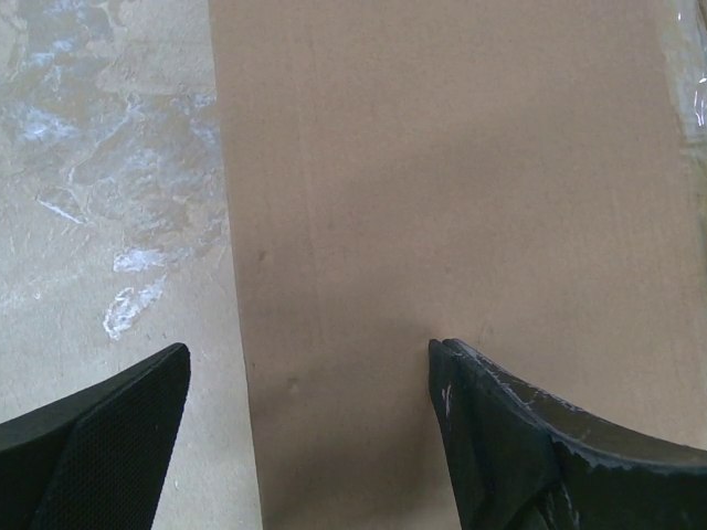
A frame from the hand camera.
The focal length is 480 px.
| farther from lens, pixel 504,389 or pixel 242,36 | Pixel 242,36. |
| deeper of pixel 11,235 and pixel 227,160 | Pixel 11,235. |
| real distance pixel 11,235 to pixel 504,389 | 20.3 cm. |
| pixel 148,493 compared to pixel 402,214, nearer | Pixel 148,493. |
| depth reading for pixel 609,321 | 16.5 cm. |
